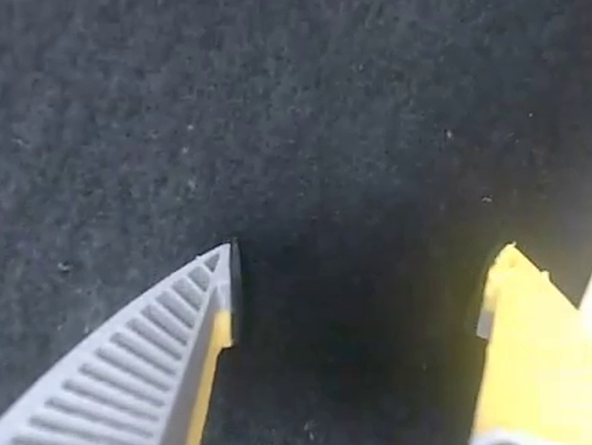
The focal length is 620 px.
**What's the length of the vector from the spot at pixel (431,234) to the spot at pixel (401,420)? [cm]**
The distance is about 4.7 cm.

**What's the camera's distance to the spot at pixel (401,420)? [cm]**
It's roughly 15.4 cm from the lens.

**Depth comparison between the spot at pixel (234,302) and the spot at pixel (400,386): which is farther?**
The spot at pixel (400,386) is farther.

